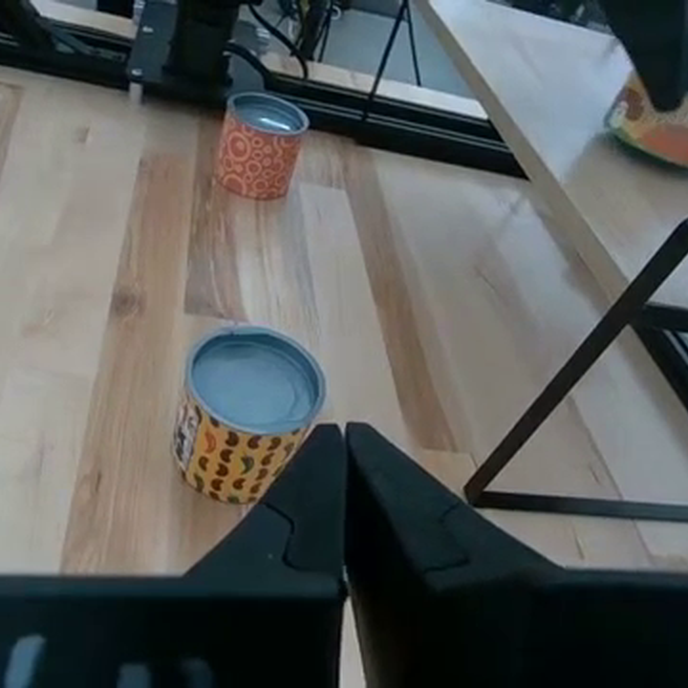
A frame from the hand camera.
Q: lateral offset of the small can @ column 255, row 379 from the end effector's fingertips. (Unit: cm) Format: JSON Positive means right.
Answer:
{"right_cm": -2.3}
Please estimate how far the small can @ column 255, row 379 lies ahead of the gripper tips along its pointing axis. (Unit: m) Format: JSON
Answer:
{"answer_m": 0.169}
